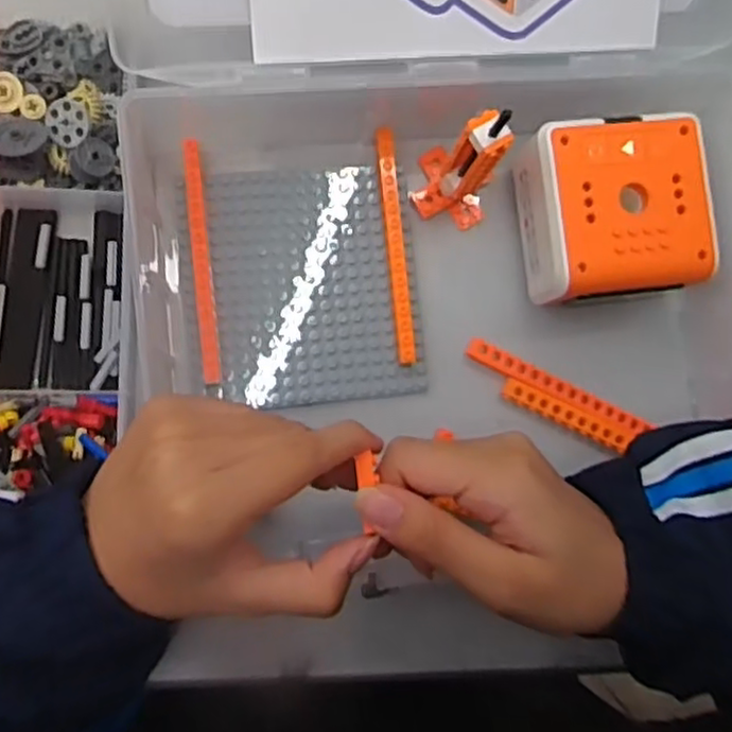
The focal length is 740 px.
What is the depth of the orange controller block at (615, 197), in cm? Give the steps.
Endpoints: (516, 213), (710, 188)
Real size: about 10.4 cm
Size in pixels = sqrt((710 - 516)^2 + (213 - 188)^2) = 196 px
Distance from the camera = focal length * real size / size in pixels = 740 * 10.4 / 196 = 39.3 cm
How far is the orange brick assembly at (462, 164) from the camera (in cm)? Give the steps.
Endpoints: (509, 109), (459, 229)
Real size: about 6.6 cm
Size in pixels = sqrt((509 - 459)^2 + (229 - 109)^2) = 130 px
Distance from the camera = focal length * real size / size in pixels = 740 * 6.6 / 130 = 37.6 cm
